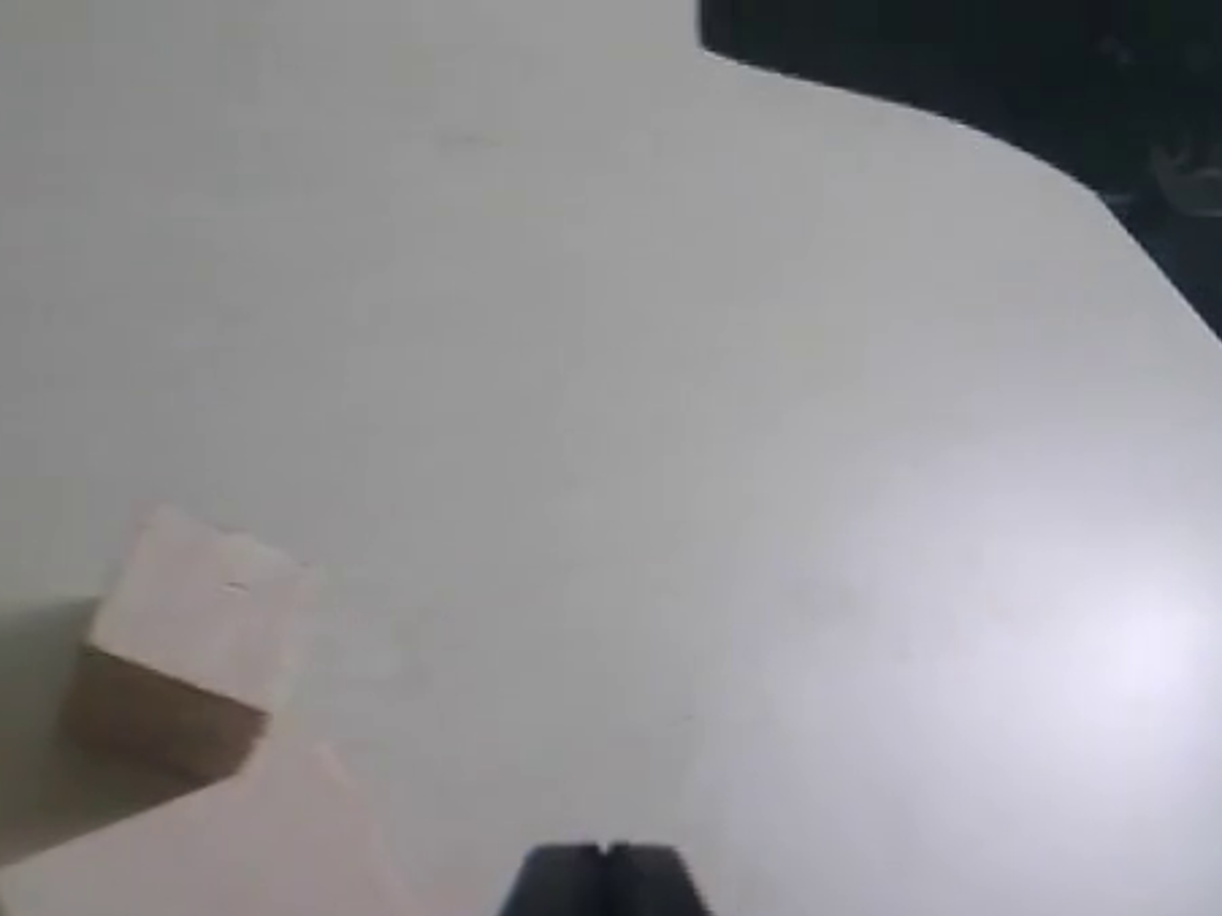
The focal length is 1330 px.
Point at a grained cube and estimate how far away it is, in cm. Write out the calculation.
Position in the image: (188, 665)
Edge pixels: (149, 763), (240, 534)
Apparent size = √((240 − 149)² + (763 − 534)²) = 246 px
Actual size ≈ 6.8 cm
Depth = focal length × actual size / apparent size = 1330 × 6.8 / 246 = 36.8 cm
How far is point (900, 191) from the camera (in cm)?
76.1
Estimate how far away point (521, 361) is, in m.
0.54
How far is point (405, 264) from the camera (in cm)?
53.9
